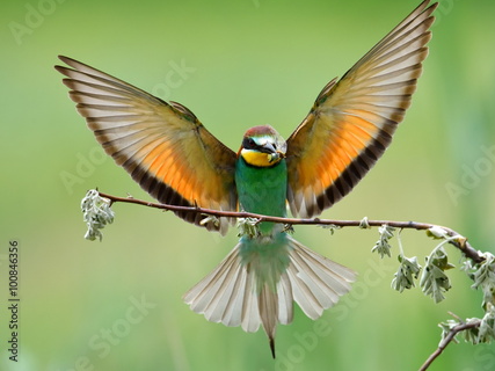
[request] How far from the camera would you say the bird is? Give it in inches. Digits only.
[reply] 44.2
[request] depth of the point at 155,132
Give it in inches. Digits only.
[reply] 42.2
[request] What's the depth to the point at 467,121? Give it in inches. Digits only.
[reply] 46.5
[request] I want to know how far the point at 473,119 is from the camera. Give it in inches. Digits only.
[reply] 46.3
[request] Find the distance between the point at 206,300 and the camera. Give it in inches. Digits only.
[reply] 44.3
